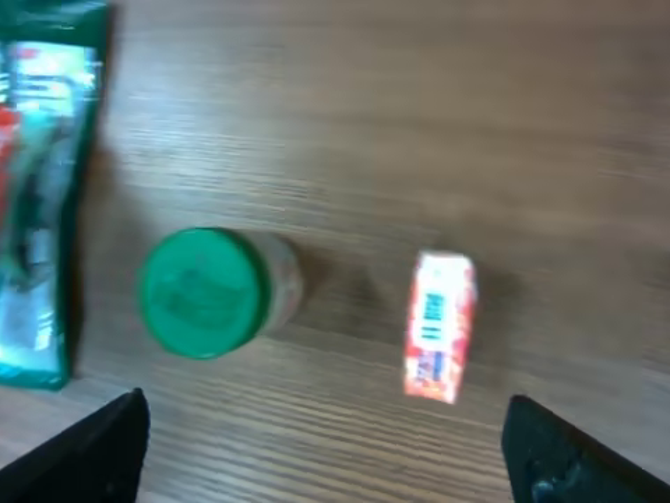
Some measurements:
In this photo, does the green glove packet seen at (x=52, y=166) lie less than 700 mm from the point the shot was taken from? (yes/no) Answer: yes
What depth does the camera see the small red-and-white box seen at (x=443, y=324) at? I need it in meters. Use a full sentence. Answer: The distance between the lens and the small red-and-white box seen at (x=443, y=324) is 0.226 m.
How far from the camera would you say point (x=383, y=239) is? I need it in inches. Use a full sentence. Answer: The distance from the camera to point (x=383, y=239) is 11.2 in.
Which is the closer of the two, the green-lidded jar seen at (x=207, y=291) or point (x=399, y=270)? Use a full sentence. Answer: Measured from the camera, the closer of the green-lidded jar seen at (x=207, y=291) and point (x=399, y=270) is the green-lidded jar seen at (x=207, y=291).
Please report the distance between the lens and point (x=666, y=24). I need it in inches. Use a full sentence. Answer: From the viewpoint of this photo, point (x=666, y=24) is 9.8 in away.
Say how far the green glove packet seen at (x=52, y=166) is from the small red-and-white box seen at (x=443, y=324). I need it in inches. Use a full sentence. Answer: The distance from the green glove packet seen at (x=52, y=166) to the small red-and-white box seen at (x=443, y=324) is 11.3 in.
